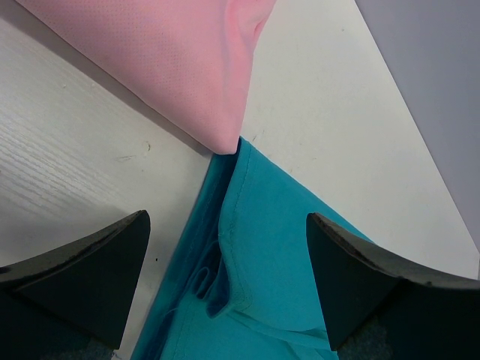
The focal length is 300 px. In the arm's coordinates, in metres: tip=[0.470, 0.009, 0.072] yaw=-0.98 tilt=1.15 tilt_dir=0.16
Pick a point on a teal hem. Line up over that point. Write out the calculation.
Teal hem: pixel (247, 240)
Spot straight below the gripper: (174, 215)
Gap right in the image ~ 0.056 m
Gap up in the image ~ -0.018 m
Image right, in the arm's axes = (cos(yaw), sin(yaw)) = (cos(-0.98), sin(-0.98)) = (0.557, -0.830)
Image up, in the arm's axes = (-sin(yaw), cos(yaw)) = (0.830, 0.557)
Move = gap right * image right + gap up * image up = 0.056 * (0.557, -0.830) + (-0.018) * (0.830, 0.557) = (0.016, -0.057) m
New position = tip + move = (0.470, 0.009) + (0.016, -0.057) = (0.486, -0.048) m
Length of the move = sqrt(0.016**2 + (-0.057)**2) = 0.059 m
Lined up already (within 0.02 m)? 0.059 >= 0.02, so no
